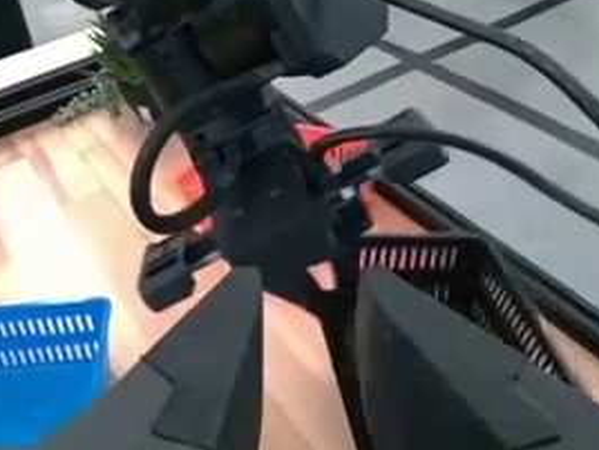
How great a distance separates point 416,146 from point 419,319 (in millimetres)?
316

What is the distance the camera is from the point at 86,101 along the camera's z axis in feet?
2.633

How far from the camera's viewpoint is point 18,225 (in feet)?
2.157

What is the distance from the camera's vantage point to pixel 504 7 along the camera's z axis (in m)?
2.943

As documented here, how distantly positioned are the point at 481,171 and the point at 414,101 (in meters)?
0.423

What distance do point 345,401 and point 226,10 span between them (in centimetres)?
25.9

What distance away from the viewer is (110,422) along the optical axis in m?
0.062

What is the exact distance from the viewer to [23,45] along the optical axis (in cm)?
255.0

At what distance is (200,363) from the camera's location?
0.243 feet

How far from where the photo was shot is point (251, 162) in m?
0.371

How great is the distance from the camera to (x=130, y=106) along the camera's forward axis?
0.767 m

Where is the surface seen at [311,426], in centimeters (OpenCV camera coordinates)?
(0.7, 13.1, 48.0)

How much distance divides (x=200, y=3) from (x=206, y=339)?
263 mm

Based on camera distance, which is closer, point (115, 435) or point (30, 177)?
point (115, 435)

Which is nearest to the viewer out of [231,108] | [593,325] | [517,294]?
[231,108]

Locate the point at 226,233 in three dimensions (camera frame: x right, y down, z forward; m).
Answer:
(-0.039, 0.004, 0.379)

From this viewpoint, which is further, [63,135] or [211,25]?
[63,135]

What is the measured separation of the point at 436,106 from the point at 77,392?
2.051 meters

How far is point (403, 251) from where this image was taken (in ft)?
1.638

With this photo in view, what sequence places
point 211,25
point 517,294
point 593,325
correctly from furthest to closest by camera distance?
point 593,325
point 517,294
point 211,25

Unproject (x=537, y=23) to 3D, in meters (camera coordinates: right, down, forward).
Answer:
(0.908, -0.777, 2.821)

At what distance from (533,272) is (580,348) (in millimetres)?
63

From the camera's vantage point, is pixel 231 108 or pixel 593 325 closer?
pixel 231 108
